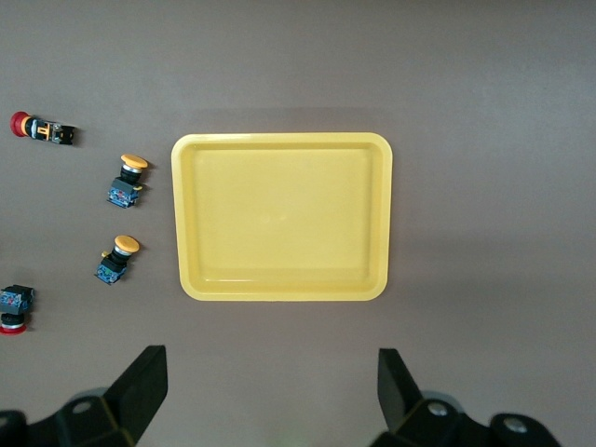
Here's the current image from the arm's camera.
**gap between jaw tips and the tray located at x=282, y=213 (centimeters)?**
43.5

